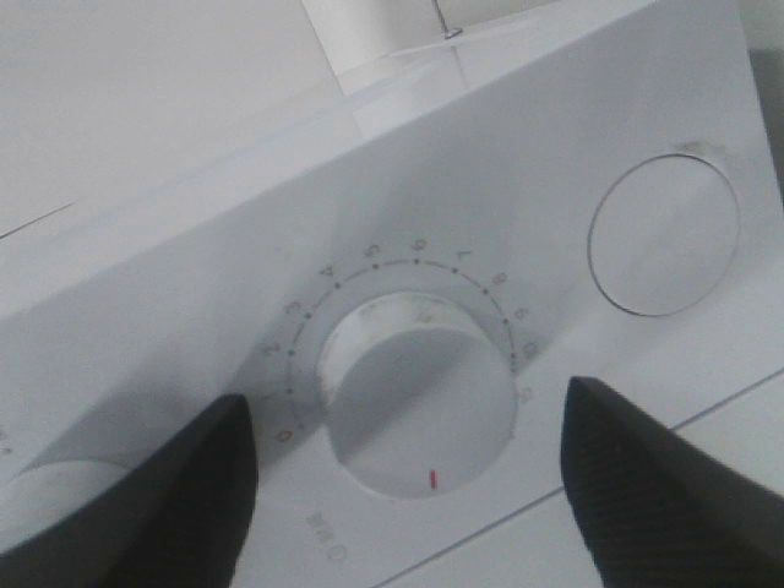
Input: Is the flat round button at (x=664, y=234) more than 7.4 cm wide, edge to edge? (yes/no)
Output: no
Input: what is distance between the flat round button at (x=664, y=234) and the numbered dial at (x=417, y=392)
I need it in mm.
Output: Somewhere around 64 mm.
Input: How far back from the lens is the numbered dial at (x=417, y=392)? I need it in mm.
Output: Depth: 113 mm.
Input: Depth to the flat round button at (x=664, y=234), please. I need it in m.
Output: Maybe 0.131 m.
